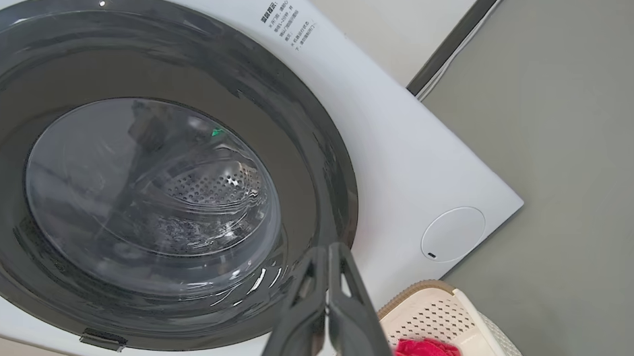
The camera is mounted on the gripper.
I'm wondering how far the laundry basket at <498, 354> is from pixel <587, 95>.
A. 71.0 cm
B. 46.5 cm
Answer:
B.
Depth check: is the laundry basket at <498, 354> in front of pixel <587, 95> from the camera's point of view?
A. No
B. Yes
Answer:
B.
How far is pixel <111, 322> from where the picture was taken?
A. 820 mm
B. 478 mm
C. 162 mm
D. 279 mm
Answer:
B.
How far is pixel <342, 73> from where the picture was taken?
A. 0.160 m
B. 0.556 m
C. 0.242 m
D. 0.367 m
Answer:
D.
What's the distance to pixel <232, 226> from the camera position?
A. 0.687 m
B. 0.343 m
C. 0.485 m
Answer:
C.
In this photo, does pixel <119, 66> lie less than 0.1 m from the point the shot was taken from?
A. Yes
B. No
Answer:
B.
